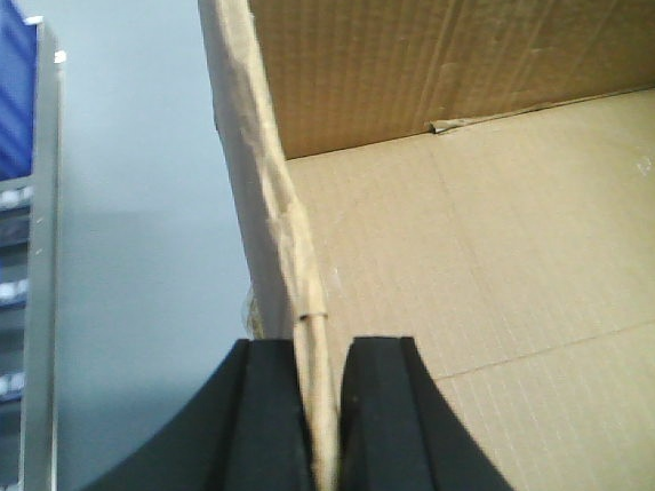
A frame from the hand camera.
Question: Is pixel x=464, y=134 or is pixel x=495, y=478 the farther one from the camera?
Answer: Pixel x=464, y=134 is the more distant one.

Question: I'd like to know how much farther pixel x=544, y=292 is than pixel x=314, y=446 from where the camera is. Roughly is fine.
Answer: Just about 0.22 m.

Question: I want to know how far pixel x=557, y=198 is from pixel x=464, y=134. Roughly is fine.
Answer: About 0.07 m.

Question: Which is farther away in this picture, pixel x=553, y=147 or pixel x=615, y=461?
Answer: It would be pixel x=553, y=147.

